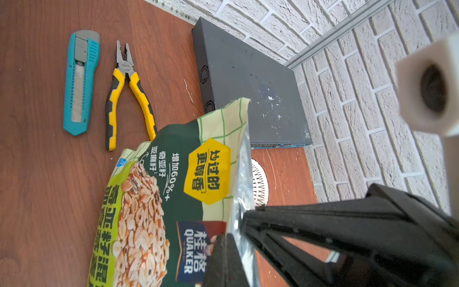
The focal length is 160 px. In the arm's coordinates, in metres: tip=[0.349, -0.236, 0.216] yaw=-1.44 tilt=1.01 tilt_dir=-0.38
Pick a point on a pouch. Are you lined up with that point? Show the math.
Pouch: at (174, 198)
Spot straight below the gripper: (204, 235)
Offset right in the image ~ -0.013 m
Offset up in the image ~ 0.025 m
Image right, in the arm's axes = (cos(yaw), sin(yaw)) = (cos(-1.44), sin(-1.44)) = (0.130, -0.991)
Image up, in the arm's axes = (-sin(yaw), cos(yaw)) = (0.991, 0.130)
Move = offset right * image right + offset up * image up = -0.013 * (0.130, -0.991) + 0.025 * (0.991, 0.130) = (0.023, 0.016) m
New position = tip + move = (0.349, -0.236) + (0.023, 0.016) = (0.372, -0.220) m
Length of the move = sqrt(0.023**2 + 0.016**2) = 0.028 m
Lined up (within 0.02 m)? 0.028 >= 0.02, so no
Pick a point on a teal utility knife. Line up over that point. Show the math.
Teal utility knife: at (80, 82)
Spot straight below the gripper: (204, 235)
Offset right in the image ~ -0.117 m
Offset up in the image ~ 0.180 m
Image right, in the arm's axes = (cos(yaw), sin(yaw)) = (cos(-1.44), sin(-1.44)) = (0.130, -0.991)
Image up, in the arm's axes = (-sin(yaw), cos(yaw)) = (0.991, 0.130)
Move = offset right * image right + offset up * image up = -0.117 * (0.130, -0.991) + 0.180 * (0.991, 0.130) = (0.163, 0.139) m
New position = tip + move = (0.349, -0.236) + (0.163, 0.139) = (0.512, -0.097) m
Length of the move = sqrt(0.163**2 + 0.139**2) = 0.214 m
Lined up already (within 0.02 m)? 0.214 >= 0.02, so no
